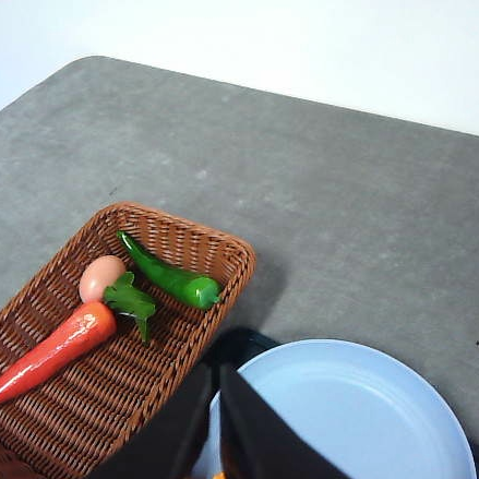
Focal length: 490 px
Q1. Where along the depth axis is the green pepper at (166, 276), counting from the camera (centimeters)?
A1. Depth: 48.3 centimeters.

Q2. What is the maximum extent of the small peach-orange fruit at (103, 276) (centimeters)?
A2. That's around 5.5 centimeters.

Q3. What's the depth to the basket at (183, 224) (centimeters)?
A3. 50.3 centimeters from the camera.

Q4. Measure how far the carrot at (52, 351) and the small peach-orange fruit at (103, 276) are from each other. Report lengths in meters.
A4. That's roughly 0.085 meters.

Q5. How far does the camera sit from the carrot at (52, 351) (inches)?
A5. I'd estimate 17.6 inches.

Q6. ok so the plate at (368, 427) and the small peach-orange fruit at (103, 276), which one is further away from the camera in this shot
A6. I think the small peach-orange fruit.

